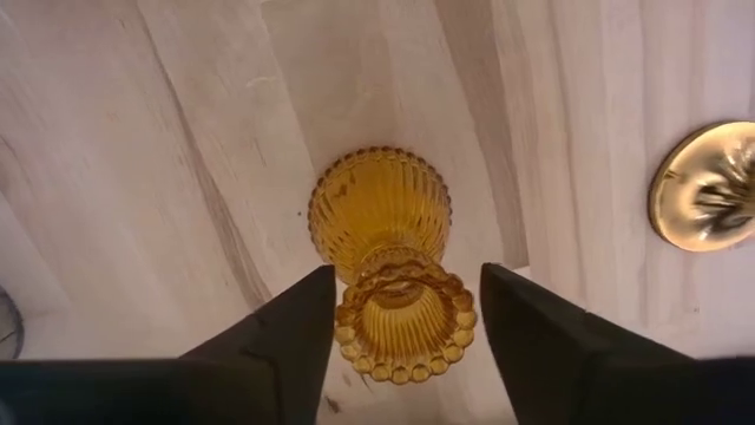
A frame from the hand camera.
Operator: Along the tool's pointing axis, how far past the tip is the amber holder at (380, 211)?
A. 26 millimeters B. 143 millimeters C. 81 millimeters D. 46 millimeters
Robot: D. 46 millimeters
